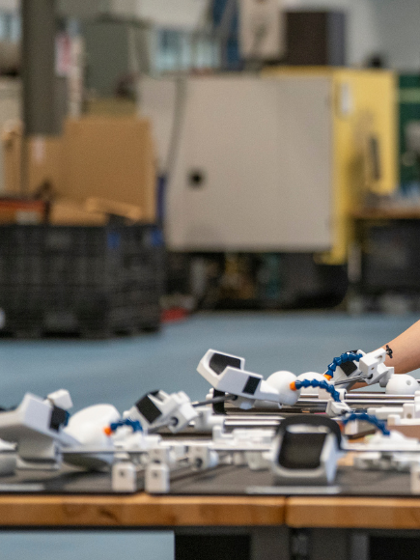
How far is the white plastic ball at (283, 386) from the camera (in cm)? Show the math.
Edge pixels: (283, 370), (283, 404)
Physical size ≈ 6.0 cm
Size in pixels = 404 - 370 = 34 px
Focal length ≈ 2380 px
Depth = focal length × physical size / size in pixels = 2380 × 6.0 / 34 = 420.0 cm
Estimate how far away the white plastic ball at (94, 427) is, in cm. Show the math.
Edge pixels: (69, 419), (119, 419)
Physical size ≈ 7.9 cm
Size in pixels = 119 - 69 = 50 px
Depth = focal length × physical size / size in pixels = 2380 × 7.9 / 50 = 376.0 cm
